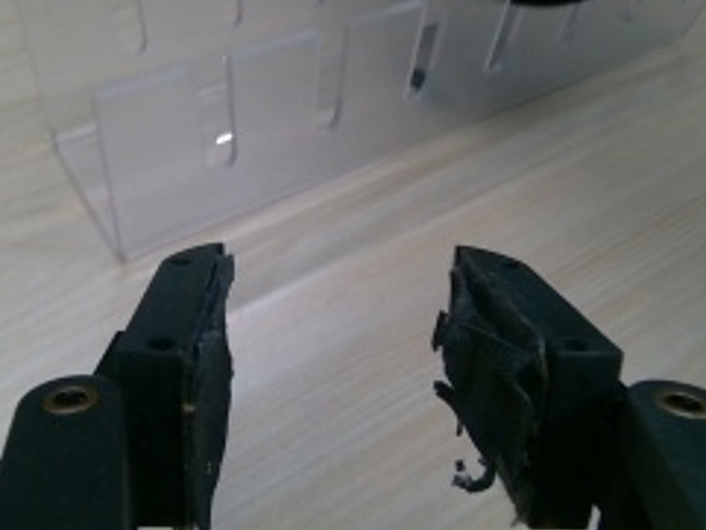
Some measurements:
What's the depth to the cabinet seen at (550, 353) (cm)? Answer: not in this picture
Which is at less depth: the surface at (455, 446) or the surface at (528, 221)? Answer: the surface at (455, 446)
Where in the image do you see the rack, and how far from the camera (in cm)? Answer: (253, 106), 18.9 cm
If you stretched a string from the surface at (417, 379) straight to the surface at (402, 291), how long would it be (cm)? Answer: about 3.4 cm
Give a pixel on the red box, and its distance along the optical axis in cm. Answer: not in this picture
